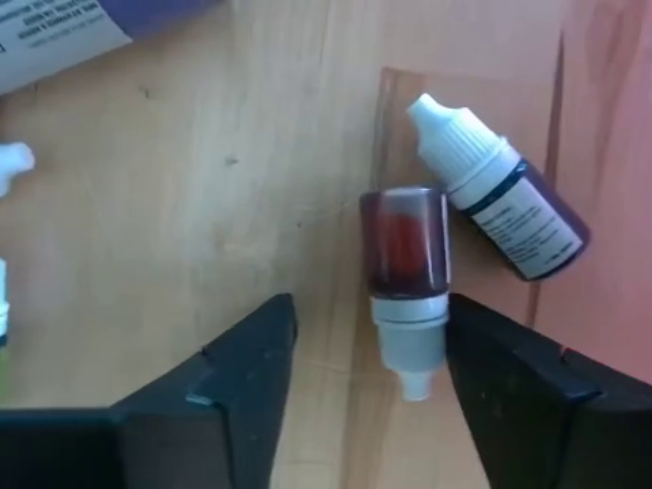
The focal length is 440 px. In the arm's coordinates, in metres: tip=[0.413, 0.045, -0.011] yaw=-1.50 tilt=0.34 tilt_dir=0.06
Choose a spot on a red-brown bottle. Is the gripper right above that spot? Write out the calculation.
Red-brown bottle: pixel (405, 258)
Spot straight below the gripper: (378, 320)
Error right in the picture: about 0.003 m
Error up in the picture: about 0.017 m
Picture right, in the arm's axes = (cos(yaw), sin(yaw)) = (cos(-1.50), sin(-1.50)) = (0.071, -0.997)
Picture up, in the arm's axes = (-sin(yaw), cos(yaw)) = (0.997, 0.071)
Move = error right * picture right + error up * picture up = 0.003 * (0.071, -0.997) + 0.017 * (0.997, 0.071) = (0.017, -0.002) m
Target = tip + move = (0.413, 0.045) + (0.017, -0.002) = (0.430, 0.043) m
Length of the move = sqrt(0.017^2 + (-0.002)^2) = 0.017 m
Lined up (within 0.02 m)? 0.017 < 0.02, so yes
